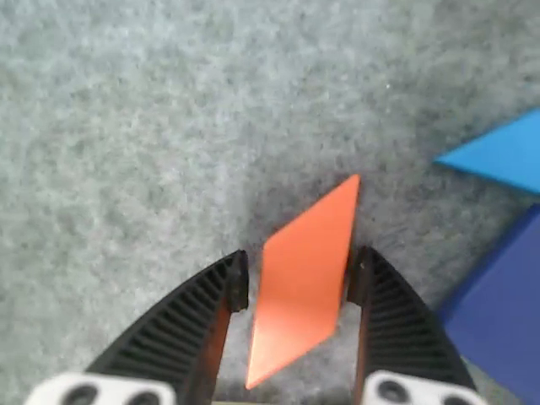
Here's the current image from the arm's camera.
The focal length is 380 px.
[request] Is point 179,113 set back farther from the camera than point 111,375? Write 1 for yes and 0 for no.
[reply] 1
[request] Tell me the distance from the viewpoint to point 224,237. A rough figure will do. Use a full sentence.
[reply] The scene depth at point 224,237 is 13 cm.
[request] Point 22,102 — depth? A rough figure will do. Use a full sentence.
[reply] From the lens, point 22,102 is about 13 cm away.
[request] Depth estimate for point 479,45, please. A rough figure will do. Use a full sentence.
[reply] In this image, the depth of point 479,45 is roughly 11 cm.
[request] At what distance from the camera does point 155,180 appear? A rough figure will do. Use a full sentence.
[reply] As far as I can tell, point 155,180 is 13 cm from the camera.
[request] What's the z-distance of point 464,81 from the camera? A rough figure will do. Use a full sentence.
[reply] The camera is separated from point 464,81 by 11 cm.
